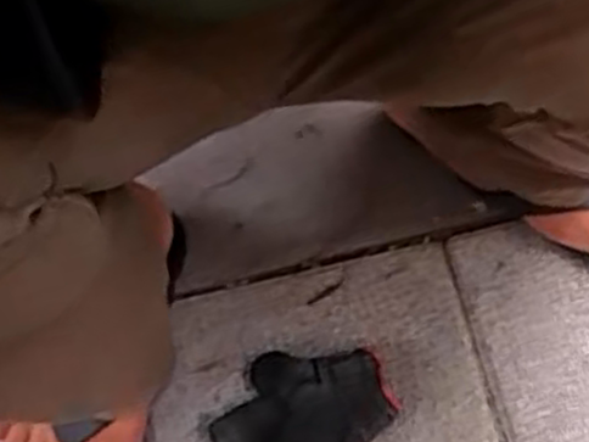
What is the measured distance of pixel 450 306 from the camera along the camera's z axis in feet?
2.269

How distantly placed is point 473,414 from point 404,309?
0.311 ft

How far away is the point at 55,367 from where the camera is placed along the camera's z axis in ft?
1.730

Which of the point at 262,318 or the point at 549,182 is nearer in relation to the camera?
the point at 549,182

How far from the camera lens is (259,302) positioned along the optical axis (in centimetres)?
72.0

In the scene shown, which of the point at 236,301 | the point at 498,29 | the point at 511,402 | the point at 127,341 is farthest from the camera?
the point at 236,301

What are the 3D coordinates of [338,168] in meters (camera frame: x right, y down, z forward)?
(0.038, -0.043, 0.772)

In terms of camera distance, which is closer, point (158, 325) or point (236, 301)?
point (158, 325)

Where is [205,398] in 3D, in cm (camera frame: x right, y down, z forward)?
(-6.4, 13.0, 68.3)

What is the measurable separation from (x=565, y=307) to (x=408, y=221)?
5.76 inches

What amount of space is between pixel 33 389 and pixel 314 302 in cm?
25.3

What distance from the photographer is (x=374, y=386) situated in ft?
2.088

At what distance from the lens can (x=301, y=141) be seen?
0.780 metres

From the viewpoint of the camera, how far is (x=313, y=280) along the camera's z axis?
0.725 meters

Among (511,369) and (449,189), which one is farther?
(449,189)

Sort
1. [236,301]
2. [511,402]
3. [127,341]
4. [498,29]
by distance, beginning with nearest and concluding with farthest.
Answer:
1. [498,29]
2. [127,341]
3. [511,402]
4. [236,301]

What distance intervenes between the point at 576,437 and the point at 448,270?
0.156m

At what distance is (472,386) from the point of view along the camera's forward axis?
2.160 feet

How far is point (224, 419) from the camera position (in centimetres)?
65.2

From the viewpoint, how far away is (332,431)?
0.636 metres

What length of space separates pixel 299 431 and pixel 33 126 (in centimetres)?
34.7

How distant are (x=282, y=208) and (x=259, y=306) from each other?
0.090 m

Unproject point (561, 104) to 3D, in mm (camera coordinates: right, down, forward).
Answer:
(116, -50, 396)
